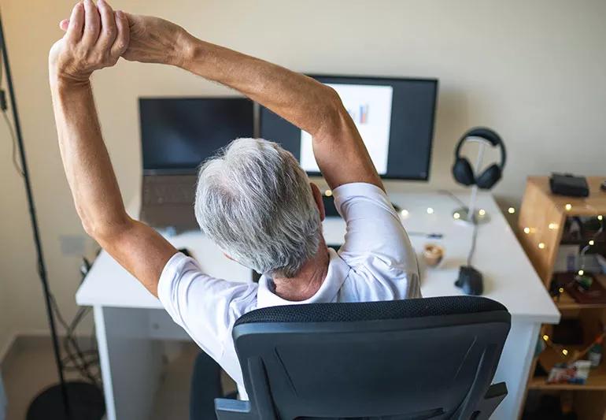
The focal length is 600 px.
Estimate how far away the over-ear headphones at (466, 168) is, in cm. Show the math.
Edge pixels: (479, 126), (479, 189)
Physical size ≈ 19.4 cm
Size in the image = 189 - 126 = 63 px
Depth = focal length × physical size / size in the image = 600 × 19.4 / 63 = 184.8 cm
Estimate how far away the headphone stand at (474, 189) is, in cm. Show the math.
Edge pixels: (471, 137), (470, 223)
Physical size ≈ 29.1 cm
Size in the image = √((471 - 470)² + (223 - 137)²) = 86 px
Depth = focal length × physical size / size in the image = 600 × 29.1 / 86 = 203.0 cm
